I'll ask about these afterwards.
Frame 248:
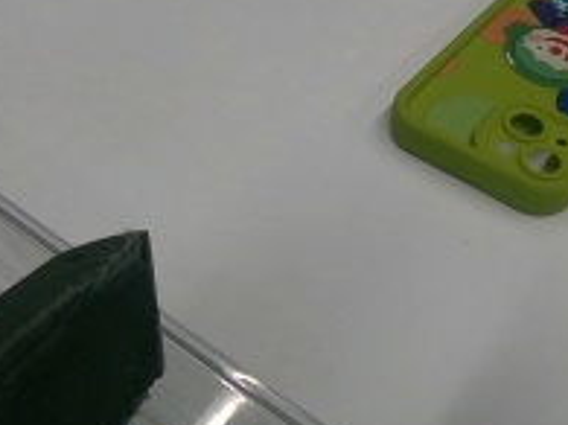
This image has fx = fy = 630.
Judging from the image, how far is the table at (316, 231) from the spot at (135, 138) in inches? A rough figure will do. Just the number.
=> 3
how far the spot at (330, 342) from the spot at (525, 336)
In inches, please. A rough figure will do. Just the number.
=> 2
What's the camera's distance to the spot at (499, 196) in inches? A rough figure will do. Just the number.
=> 8
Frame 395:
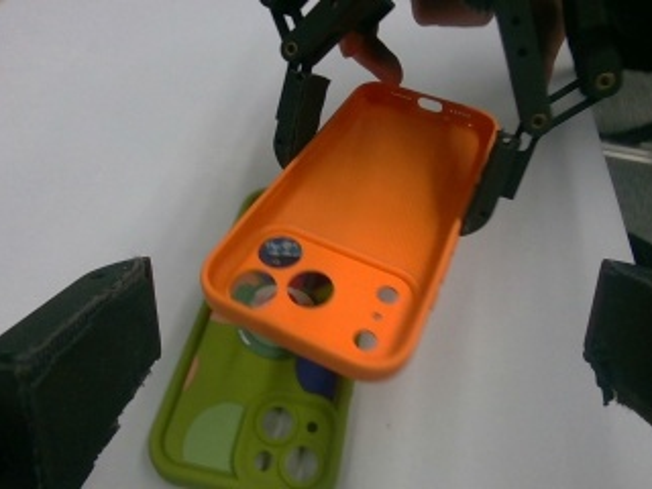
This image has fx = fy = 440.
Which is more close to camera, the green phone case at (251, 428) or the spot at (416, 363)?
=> green phone case at (251, 428)
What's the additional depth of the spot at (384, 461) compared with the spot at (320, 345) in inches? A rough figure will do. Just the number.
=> 2
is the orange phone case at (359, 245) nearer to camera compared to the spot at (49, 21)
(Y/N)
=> Y
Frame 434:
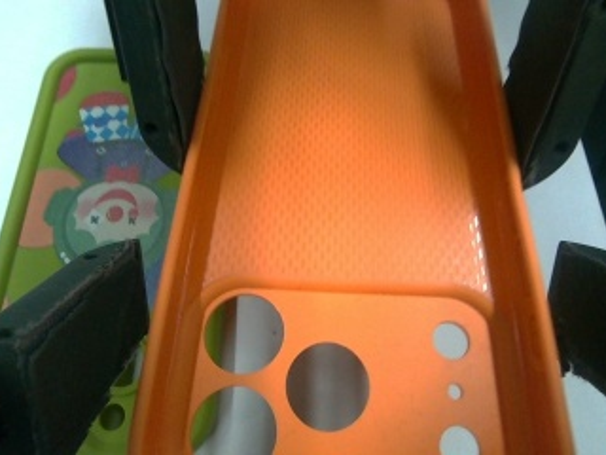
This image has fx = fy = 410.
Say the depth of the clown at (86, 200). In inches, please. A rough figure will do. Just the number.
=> 6
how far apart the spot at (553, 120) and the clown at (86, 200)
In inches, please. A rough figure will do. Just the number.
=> 6
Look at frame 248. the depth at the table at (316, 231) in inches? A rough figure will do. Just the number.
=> 8
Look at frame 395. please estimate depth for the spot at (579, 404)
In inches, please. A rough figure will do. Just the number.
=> 8
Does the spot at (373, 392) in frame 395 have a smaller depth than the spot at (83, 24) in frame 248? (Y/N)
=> Y
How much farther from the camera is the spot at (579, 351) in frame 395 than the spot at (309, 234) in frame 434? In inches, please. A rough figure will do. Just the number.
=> 5
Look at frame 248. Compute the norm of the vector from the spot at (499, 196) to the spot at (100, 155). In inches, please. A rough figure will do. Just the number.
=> 6
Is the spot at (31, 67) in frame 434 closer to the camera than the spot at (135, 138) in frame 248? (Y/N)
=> Y
